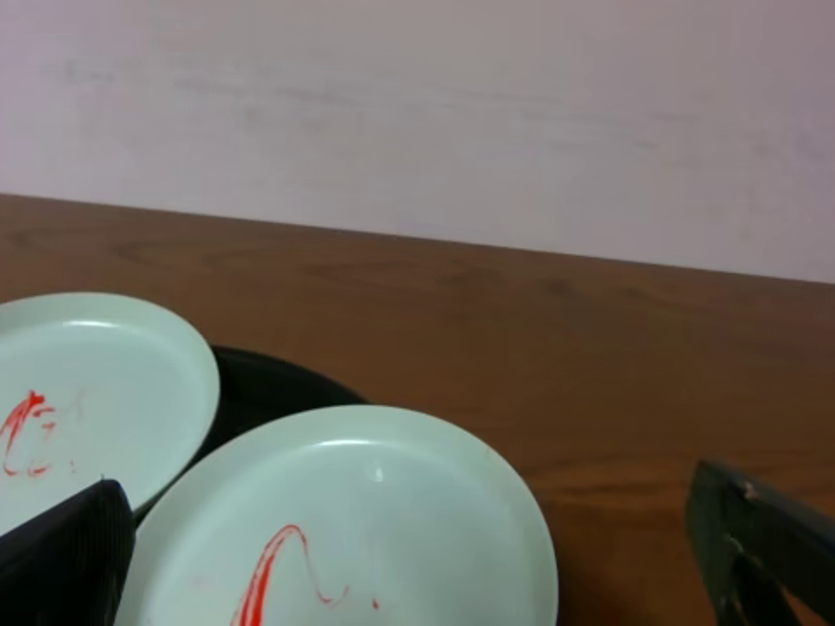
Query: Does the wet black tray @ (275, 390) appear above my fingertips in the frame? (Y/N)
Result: Y.
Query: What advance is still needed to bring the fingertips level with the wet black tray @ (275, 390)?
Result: 23.3 centimetres.
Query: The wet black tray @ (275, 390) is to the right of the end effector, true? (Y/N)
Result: N.
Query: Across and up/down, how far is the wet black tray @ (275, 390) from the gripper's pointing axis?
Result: Left 7.5 centimetres / down 12.4 centimetres.
